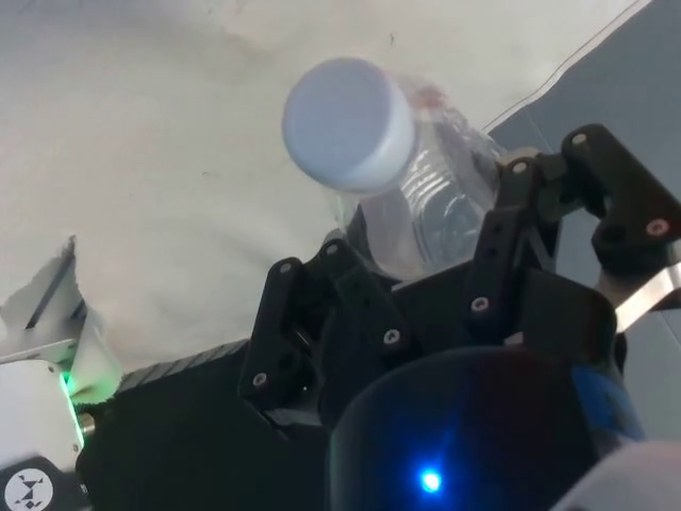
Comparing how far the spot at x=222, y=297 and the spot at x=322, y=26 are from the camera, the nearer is the spot at x=322, y=26.
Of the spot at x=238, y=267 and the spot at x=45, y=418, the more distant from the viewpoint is the spot at x=238, y=267.
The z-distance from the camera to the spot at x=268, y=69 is 38.6cm.
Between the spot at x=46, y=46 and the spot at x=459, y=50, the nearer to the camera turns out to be the spot at x=46, y=46.
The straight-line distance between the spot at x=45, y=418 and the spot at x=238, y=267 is 23.0cm.
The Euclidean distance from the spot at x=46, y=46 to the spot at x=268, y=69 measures 13.3cm.
